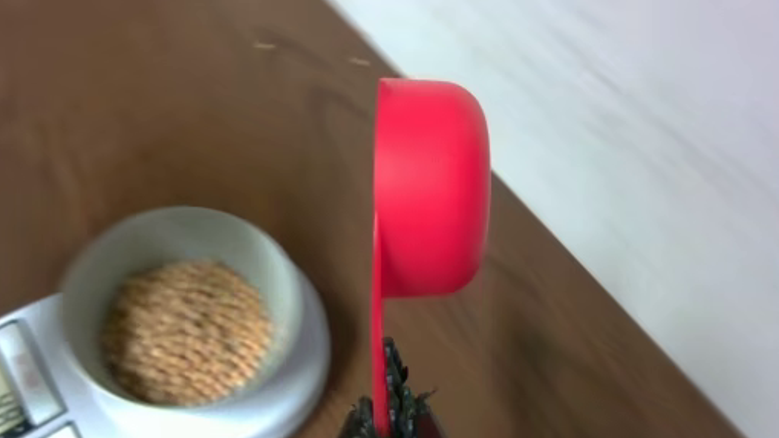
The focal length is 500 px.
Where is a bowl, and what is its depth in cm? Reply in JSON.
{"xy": [172, 235], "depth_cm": 29.6}
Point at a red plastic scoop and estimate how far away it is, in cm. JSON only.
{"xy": [423, 196], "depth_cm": 9.9}
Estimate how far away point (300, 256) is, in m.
0.391
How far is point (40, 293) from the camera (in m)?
0.328
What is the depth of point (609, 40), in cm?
35.8
